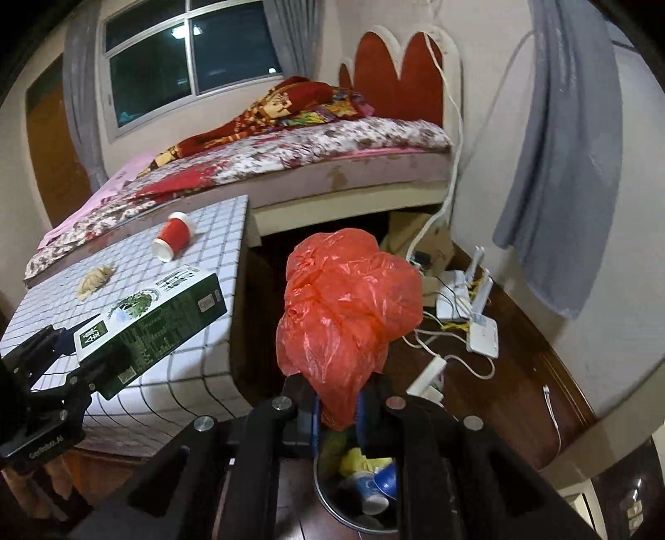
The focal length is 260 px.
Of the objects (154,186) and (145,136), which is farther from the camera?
(145,136)

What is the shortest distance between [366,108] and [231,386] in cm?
149.4

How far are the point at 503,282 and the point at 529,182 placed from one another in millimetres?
440

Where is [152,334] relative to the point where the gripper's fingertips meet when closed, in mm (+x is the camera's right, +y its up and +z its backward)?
(-122, 5, -8)

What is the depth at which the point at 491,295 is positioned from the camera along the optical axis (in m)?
0.801

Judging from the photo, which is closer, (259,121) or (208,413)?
(208,413)

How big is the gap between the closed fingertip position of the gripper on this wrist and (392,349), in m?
0.645

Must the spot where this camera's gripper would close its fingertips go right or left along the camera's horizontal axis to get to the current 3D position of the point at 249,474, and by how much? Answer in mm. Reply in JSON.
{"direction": "left", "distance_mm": 21}

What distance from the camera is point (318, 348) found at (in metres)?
0.091

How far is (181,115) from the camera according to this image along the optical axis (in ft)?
4.663

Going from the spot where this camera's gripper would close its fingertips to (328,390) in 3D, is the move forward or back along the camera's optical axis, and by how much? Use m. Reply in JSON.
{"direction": "back", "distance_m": 0.044}

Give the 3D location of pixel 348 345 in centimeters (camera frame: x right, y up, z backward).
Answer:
(0.5, -2.1, -8.9)

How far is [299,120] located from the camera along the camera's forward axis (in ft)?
3.889

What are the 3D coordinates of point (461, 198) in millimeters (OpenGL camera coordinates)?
(487, 340, -854)

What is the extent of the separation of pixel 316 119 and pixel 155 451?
150.9 centimetres

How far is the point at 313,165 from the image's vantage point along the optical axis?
2.216ft

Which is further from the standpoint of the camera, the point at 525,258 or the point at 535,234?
the point at 525,258

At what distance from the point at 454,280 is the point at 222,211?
793 mm

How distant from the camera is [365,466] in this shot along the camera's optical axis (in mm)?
419

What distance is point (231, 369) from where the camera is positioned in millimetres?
230

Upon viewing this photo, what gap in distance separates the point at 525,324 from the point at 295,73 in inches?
84.02

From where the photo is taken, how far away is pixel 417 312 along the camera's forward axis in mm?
101

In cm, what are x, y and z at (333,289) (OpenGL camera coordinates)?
(-0.1, -0.1, -10.5)

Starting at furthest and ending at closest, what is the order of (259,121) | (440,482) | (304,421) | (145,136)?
(145,136) > (259,121) > (304,421) > (440,482)

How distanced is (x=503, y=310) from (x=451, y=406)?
40.3 cm

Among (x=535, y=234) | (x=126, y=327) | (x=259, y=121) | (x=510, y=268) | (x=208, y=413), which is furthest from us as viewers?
(x=259, y=121)

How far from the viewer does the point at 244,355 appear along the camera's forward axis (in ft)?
0.882
